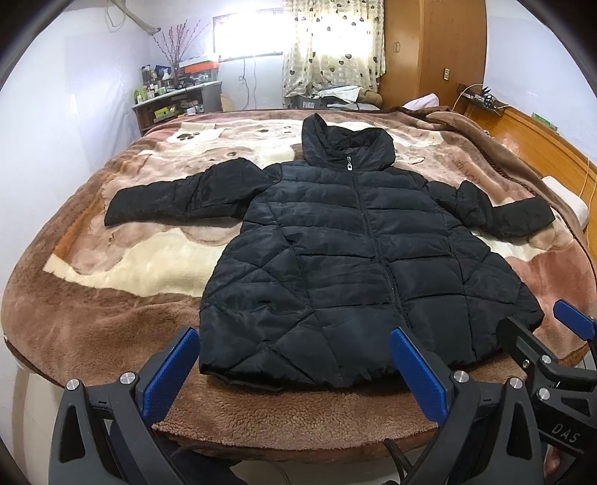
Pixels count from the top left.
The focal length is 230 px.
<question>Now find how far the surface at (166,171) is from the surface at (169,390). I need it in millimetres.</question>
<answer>roughly 732 millimetres</answer>
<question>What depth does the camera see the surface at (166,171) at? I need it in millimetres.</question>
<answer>roughly 612 millimetres</answer>
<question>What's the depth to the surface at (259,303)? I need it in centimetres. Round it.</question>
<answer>roughly 27 centimetres</answer>
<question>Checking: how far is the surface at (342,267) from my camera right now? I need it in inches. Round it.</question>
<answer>roughly 13 inches</answer>
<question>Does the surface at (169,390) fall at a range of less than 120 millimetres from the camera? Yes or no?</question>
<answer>yes</answer>
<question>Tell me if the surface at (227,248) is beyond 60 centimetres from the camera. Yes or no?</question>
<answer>no</answer>
